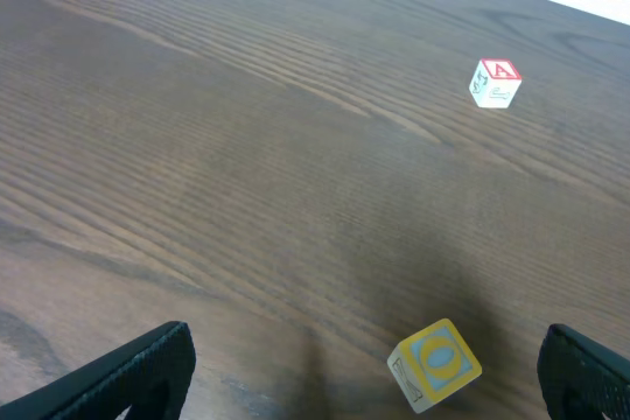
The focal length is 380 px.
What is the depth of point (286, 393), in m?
0.183
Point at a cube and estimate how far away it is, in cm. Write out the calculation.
Pixel: (434, 365)
Edges: (399, 385), (465, 343)
Apparent span = sqrt((465 - 399)**2 + (385 - 343)**2) = 78 px
Real span ~ 3.8 cm
Depth = focal length * real span / apparent span = 380 * 3.8 / 78 = 18.5 cm
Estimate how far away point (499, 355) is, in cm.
20.9
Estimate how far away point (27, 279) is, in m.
0.198
